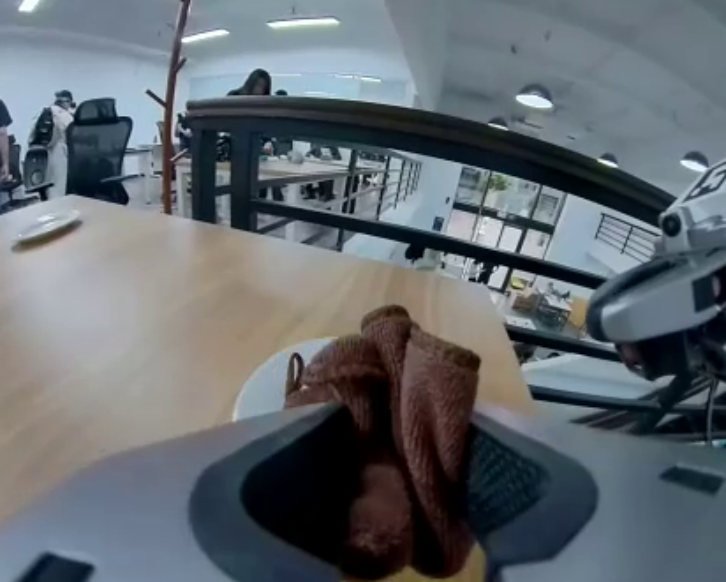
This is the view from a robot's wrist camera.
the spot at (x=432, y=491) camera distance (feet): 0.3
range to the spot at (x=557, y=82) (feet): 8.4
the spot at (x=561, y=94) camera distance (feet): 9.1
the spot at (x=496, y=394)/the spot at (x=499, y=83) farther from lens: spot at (x=499, y=83)
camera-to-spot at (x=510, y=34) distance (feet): 6.8
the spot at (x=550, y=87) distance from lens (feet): 8.9
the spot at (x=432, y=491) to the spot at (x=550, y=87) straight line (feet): 16.1
